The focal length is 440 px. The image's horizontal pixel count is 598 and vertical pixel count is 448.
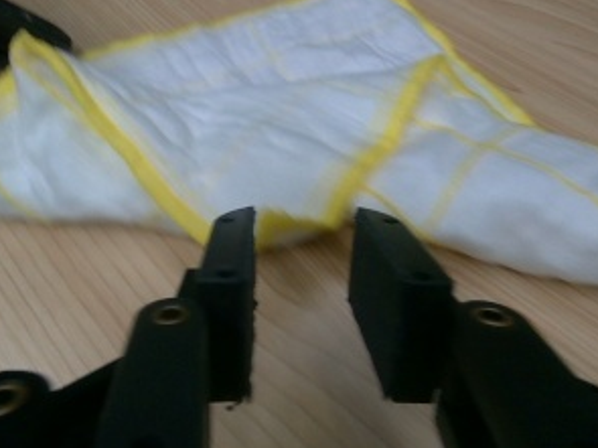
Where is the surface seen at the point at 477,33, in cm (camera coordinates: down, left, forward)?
(-10.2, -9.4, 24.3)

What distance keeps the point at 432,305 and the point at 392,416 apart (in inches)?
3.04

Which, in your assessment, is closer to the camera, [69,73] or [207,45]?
[69,73]

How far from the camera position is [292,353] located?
0.475ft

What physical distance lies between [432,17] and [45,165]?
21.2 centimetres

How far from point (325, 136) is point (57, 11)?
0.622ft

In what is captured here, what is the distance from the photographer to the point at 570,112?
0.213 m

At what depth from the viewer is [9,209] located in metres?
0.161

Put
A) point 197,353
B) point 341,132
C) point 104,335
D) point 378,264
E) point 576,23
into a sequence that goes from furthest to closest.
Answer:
point 576,23 → point 341,132 → point 104,335 → point 378,264 → point 197,353

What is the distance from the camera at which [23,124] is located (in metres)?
0.156

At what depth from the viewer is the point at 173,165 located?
15.0 cm

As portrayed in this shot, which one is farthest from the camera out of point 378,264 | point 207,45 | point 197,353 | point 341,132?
point 207,45

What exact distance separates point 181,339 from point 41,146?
12.8 cm

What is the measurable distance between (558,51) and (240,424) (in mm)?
236

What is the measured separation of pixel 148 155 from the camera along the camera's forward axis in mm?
151

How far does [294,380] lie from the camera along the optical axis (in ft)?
0.461

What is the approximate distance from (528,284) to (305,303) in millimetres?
80

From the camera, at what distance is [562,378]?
0.059 metres

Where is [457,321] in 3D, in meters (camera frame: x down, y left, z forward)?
(0.015, -0.024, 0.071)

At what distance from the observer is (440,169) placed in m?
0.157

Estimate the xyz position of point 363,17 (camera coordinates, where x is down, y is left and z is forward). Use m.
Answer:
(-0.113, -0.035, 0.244)

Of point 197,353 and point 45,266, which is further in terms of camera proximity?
point 45,266

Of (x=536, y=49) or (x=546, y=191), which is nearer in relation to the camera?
(x=546, y=191)
